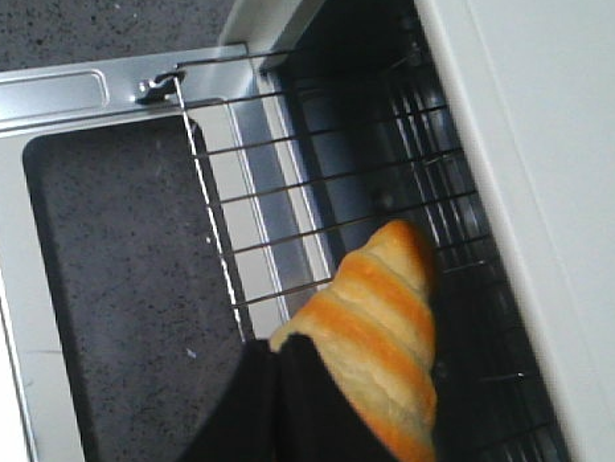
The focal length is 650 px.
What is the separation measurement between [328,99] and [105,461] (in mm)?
216

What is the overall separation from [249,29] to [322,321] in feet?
0.503

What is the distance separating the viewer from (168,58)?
1.080ft

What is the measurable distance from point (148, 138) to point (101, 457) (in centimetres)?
16.5

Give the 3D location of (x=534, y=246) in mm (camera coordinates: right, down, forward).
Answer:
(61, 4, 177)

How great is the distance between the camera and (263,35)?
315 mm

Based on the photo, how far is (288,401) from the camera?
90 millimetres

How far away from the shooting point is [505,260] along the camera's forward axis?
0.180 meters

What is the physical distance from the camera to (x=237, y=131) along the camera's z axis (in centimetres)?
33.0

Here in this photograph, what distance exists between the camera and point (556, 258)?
0.178m

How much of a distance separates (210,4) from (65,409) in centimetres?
24.2

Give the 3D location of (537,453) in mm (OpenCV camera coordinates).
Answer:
(123, 119, 357)

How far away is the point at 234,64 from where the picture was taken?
13.23 inches

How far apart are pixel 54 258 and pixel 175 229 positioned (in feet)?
0.204

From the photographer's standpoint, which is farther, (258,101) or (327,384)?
(258,101)

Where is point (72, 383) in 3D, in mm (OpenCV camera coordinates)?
(-113, 73, 312)

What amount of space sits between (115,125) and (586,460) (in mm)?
278

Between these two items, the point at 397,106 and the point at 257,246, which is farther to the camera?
the point at 397,106

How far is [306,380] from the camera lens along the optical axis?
0.315ft

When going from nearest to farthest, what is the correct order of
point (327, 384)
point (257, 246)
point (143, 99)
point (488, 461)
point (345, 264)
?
point (327, 384)
point (345, 264)
point (257, 246)
point (143, 99)
point (488, 461)

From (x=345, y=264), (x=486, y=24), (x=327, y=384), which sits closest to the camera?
(x=327, y=384)

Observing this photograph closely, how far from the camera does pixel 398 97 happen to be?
0.375 meters

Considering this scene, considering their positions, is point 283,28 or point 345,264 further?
point 283,28
